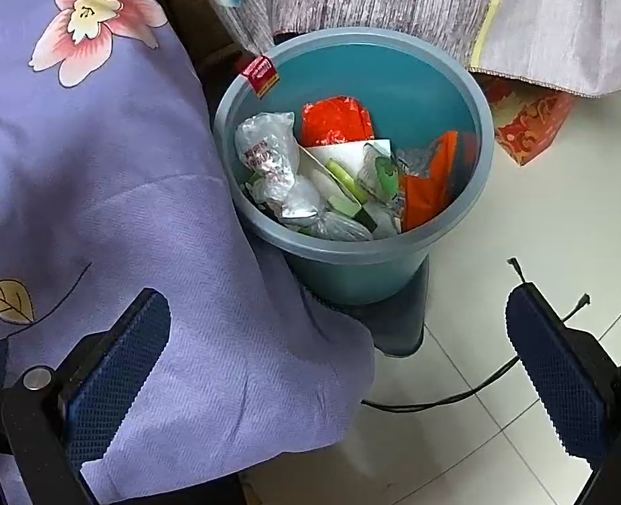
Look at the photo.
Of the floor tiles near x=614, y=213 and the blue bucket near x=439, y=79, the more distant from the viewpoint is the floor tiles.
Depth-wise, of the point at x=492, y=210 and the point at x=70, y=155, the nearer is the point at x=70, y=155.
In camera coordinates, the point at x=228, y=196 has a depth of 26.6 cm.
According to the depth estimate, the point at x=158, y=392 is 19.4 cm from the camera.
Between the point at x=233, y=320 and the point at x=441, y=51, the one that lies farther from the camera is the point at x=441, y=51.
